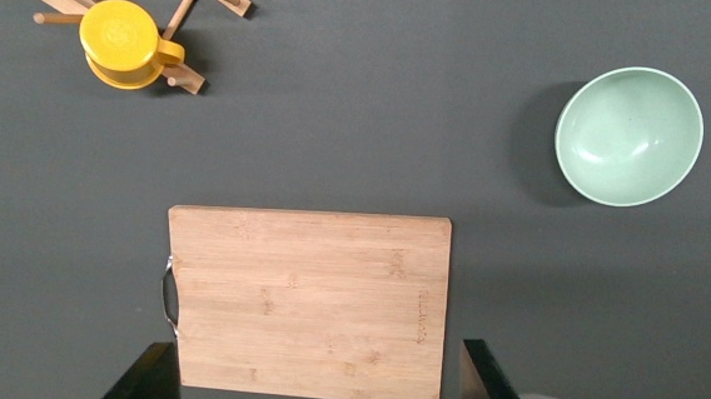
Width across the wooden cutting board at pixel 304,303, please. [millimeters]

324

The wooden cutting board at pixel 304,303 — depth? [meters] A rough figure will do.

0.58

